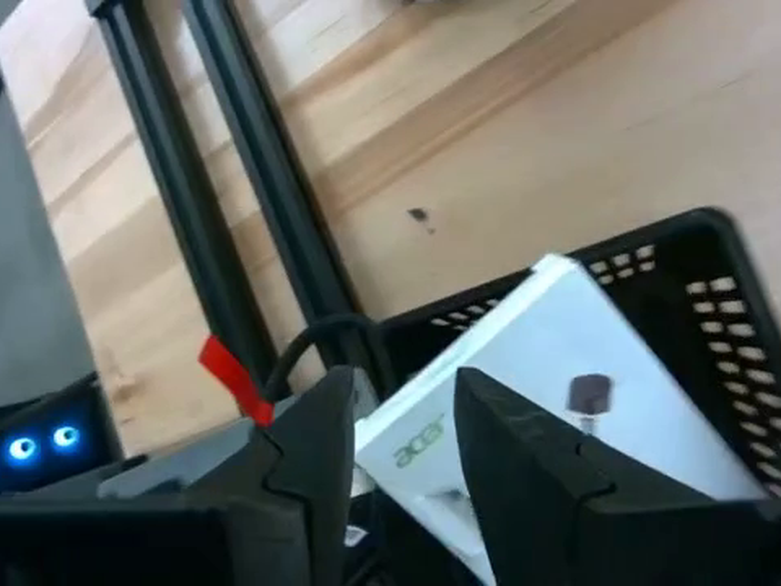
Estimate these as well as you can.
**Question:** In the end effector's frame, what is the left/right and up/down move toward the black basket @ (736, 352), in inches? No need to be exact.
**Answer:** right 5 in, down 1 in

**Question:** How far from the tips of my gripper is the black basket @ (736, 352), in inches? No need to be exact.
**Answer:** 6 in

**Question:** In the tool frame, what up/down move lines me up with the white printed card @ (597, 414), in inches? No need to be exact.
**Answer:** down 2 in

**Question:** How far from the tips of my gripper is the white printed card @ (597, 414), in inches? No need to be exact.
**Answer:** 4 in

